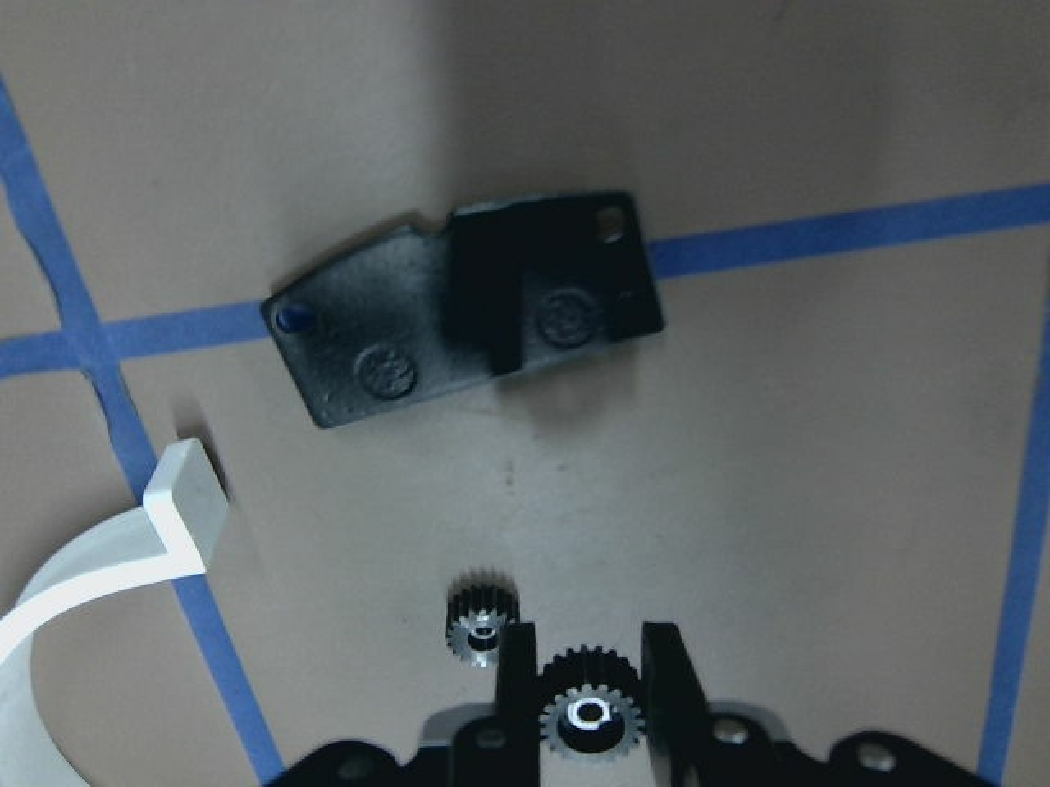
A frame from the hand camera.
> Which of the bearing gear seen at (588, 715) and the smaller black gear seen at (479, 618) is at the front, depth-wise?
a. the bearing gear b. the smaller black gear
a
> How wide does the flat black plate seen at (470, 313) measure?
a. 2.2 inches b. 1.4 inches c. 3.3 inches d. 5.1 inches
b
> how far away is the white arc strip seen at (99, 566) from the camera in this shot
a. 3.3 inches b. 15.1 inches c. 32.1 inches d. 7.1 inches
d
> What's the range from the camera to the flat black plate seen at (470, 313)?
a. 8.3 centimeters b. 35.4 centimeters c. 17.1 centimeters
c
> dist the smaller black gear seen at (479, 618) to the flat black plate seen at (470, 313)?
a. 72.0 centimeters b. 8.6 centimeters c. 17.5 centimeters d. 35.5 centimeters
b
